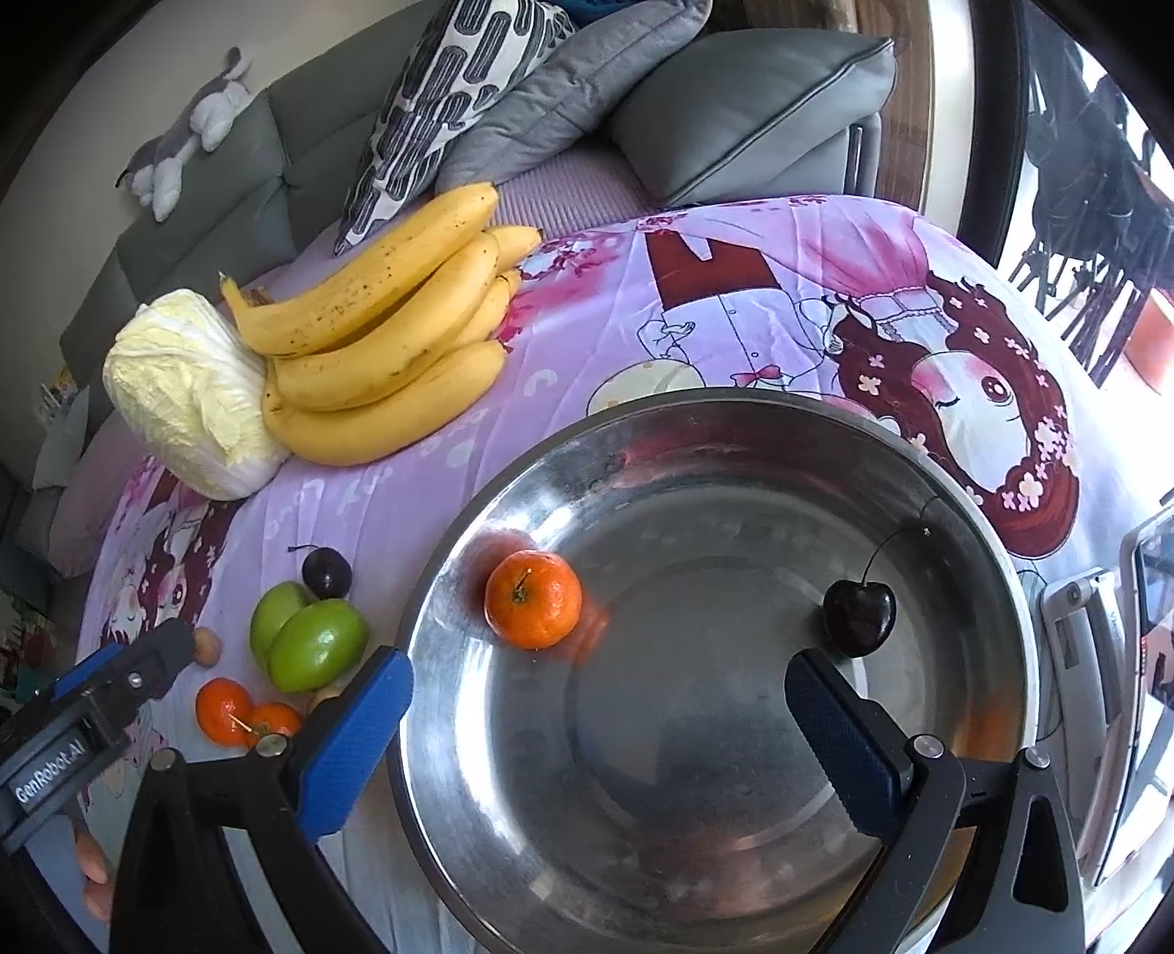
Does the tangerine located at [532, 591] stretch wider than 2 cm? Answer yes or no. yes
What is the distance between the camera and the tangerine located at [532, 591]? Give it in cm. 15.9
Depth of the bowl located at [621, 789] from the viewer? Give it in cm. 14.2
